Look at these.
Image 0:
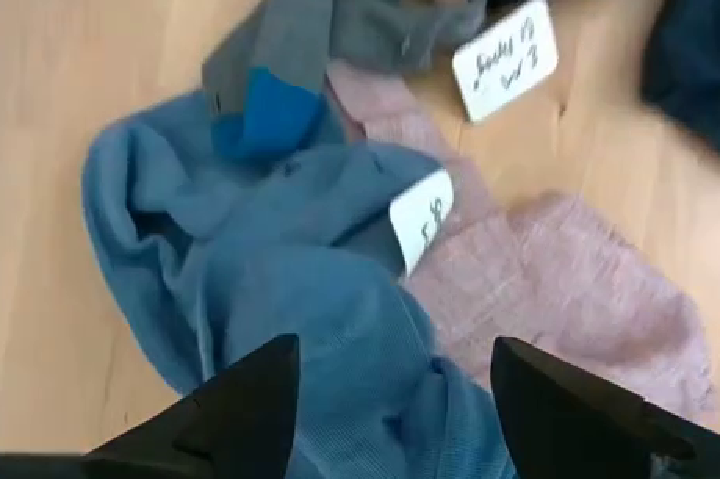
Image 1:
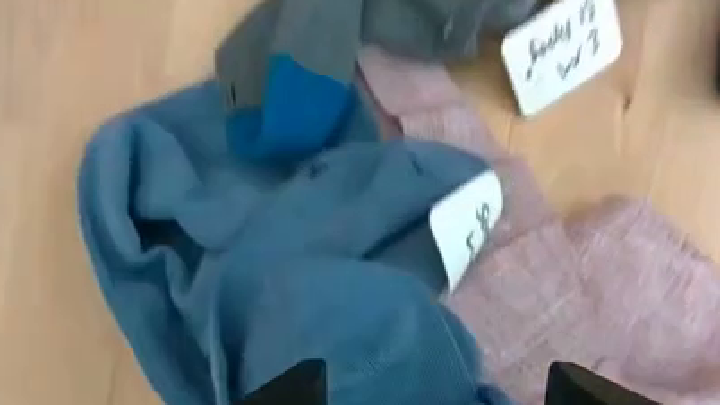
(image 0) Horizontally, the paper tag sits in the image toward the right.
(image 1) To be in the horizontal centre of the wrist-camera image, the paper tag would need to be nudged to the left.
